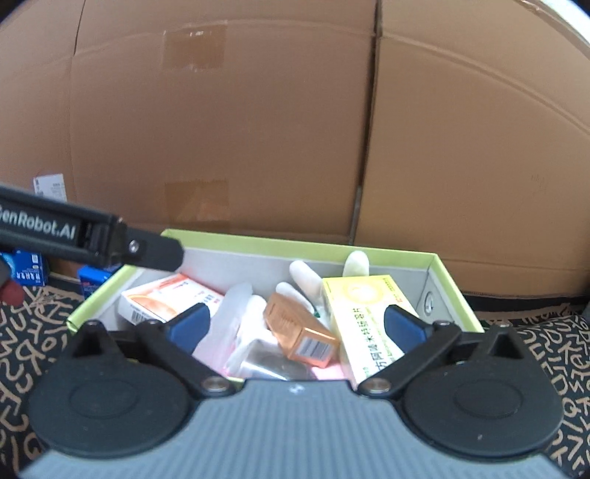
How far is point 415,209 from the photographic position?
23.8cm

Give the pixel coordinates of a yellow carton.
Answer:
[365,317]

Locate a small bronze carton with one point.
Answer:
(299, 331)

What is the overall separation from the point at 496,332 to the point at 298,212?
20.1cm

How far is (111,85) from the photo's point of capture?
7.82 inches

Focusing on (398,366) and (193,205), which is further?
(193,205)

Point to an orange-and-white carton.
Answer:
[166,298]

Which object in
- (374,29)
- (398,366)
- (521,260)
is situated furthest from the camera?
(521,260)

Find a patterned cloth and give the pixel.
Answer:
[545, 350]

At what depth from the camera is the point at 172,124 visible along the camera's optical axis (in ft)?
0.720

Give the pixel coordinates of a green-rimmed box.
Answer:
[455,293]

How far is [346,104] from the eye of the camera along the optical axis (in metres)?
0.211

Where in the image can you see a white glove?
(306, 276)

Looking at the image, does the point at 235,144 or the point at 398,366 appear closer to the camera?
the point at 398,366

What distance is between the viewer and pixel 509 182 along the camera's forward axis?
0.217m

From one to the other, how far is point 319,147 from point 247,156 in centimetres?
6.3

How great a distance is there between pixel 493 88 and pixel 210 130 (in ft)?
0.898

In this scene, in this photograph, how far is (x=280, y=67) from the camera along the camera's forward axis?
199mm

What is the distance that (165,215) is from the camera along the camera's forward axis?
25.5cm

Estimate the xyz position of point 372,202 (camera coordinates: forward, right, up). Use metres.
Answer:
(0.239, 0.070, 0.033)

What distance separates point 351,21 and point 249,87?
0.109 meters

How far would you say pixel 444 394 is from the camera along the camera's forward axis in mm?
47

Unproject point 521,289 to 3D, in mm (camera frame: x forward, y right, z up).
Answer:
(273, 310, -69)
